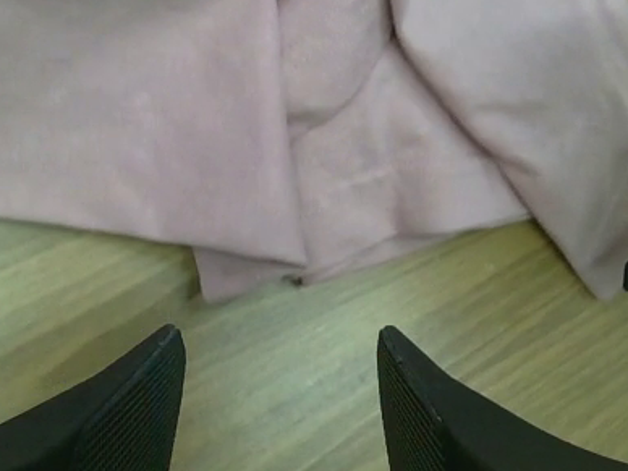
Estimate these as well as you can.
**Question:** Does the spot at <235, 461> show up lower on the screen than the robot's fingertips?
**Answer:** Yes.

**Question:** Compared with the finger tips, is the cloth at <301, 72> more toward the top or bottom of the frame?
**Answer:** The cloth at <301, 72> is closer to the top edge than the finger tips.

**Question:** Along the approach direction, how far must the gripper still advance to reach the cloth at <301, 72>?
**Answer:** About 9.2 centimeters.

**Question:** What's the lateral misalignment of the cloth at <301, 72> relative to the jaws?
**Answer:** About 0.6 centimeters to the right.

